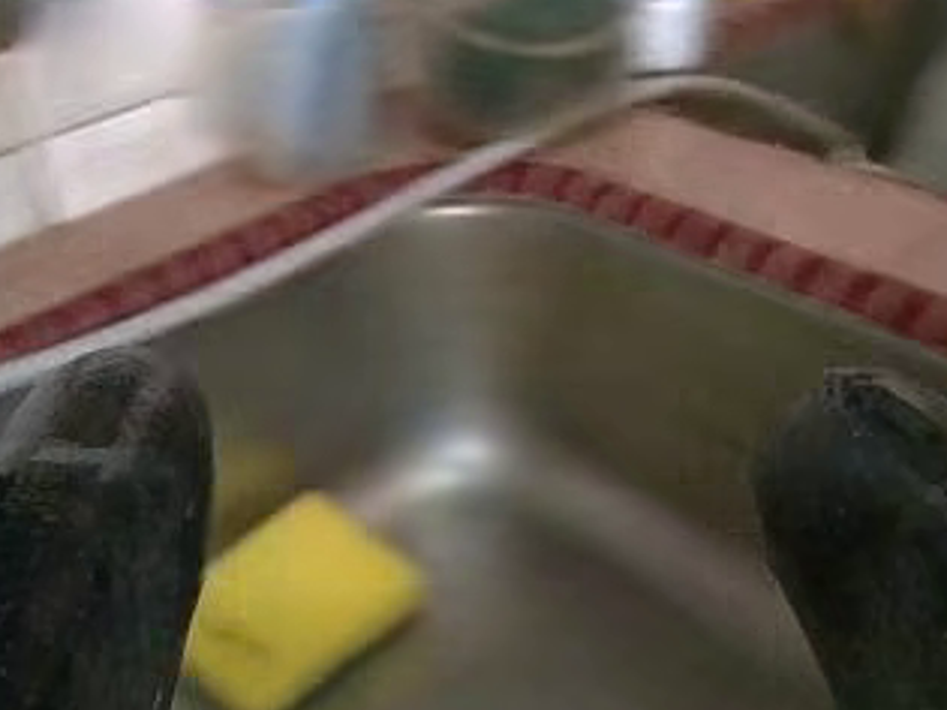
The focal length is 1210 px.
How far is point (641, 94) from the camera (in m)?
0.56
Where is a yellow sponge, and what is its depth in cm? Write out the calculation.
Location: (308, 594)
Edges: (196, 679), (376, 538)
Apparent size = sqrt((376 - 196)^2 + (679 - 538)^2) = 229 px
True size: about 9.4 cm
Depth = focal length * true size / apparent size = 1210 * 9.4 / 229 = 49.7 cm
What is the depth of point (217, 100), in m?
0.51
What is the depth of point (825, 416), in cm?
9.6
